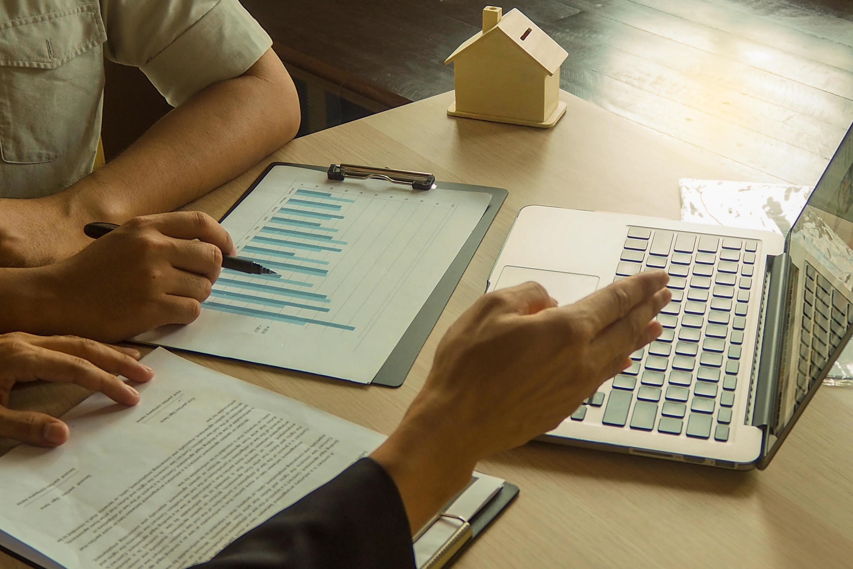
Compare the depth of the black pen at pixel (226, 259) and the wooden house model at pixel (508, 73); which is closer to the camera?
The black pen.

quick q: the laptop keyboard at pixel (686, 340) farther from cam than the metal clip on clipboard at pixel (382, 175)? True or false?
False.

What's the distance to the clipboard at pixel (447, 280) from the camera position?
95.2 cm.

